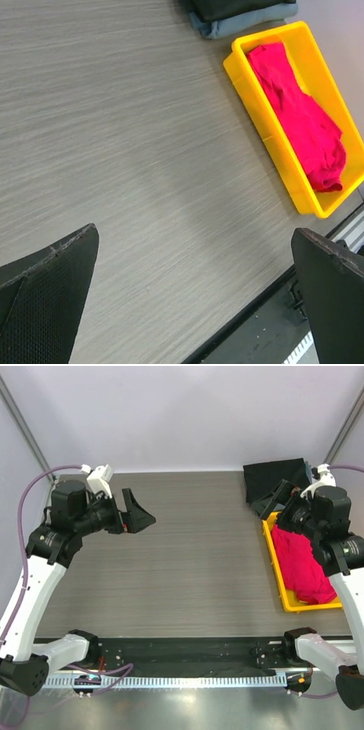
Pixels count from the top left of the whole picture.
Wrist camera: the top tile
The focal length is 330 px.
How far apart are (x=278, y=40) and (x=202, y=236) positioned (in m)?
0.47

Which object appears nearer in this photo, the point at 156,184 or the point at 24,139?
the point at 24,139

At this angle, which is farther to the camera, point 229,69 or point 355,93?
point 355,93

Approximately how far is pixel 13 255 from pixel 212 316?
0.30 metres

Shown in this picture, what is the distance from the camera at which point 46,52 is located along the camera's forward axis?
47.3 centimetres

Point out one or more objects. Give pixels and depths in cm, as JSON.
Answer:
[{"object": "folded slate grey-blue t-shirt", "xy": [224, 26], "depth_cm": 59.5}, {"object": "yellow tray", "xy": [270, 139], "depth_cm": 61.5}]

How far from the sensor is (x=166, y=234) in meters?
0.50

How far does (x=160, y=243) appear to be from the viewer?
1.611 ft

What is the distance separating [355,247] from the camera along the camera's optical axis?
28.47 inches

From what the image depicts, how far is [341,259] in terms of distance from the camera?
9.8 cm

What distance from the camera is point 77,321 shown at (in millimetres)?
125

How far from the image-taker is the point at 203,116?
586 mm

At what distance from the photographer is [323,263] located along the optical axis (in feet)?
0.36

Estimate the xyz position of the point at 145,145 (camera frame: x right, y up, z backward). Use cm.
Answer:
(-5.6, 5.7, -51.6)

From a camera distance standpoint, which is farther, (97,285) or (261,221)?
(261,221)

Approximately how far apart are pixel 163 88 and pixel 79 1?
0.585ft

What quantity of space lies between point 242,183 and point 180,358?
0.31 metres

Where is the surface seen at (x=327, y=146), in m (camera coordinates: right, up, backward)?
(0.327, 0.080, -0.710)
